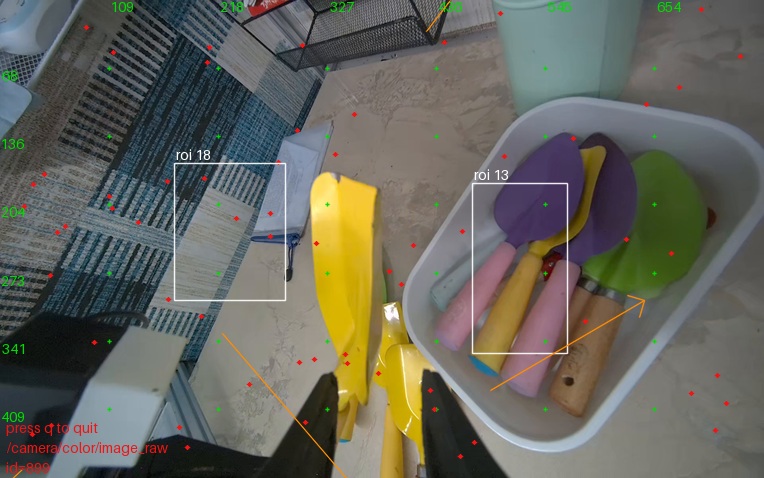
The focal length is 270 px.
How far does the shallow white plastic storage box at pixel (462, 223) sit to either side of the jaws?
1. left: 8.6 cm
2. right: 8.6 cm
2.
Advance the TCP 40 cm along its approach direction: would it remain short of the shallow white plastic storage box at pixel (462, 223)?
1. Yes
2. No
2.
